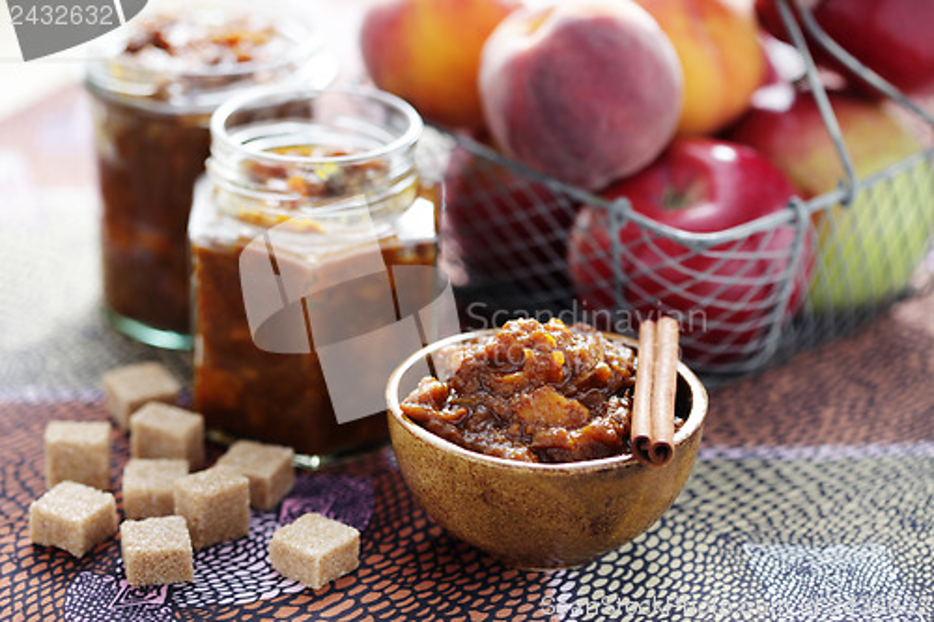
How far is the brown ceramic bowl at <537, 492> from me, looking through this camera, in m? The camera is 0.398 metres from the brown ceramic bowl at <537, 492>.
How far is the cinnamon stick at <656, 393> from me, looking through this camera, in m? The camera is 0.416 metres from the cinnamon stick at <656, 393>.
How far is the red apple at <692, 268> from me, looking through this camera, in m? The camera is 0.500 metres from the red apple at <692, 268>.
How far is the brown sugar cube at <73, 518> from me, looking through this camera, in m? The camera is 0.428 metres from the brown sugar cube at <73, 518>.
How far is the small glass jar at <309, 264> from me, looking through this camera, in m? The camera is 0.451 metres from the small glass jar at <309, 264>.
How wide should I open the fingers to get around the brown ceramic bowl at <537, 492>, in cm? Approximately 7.0 centimetres.
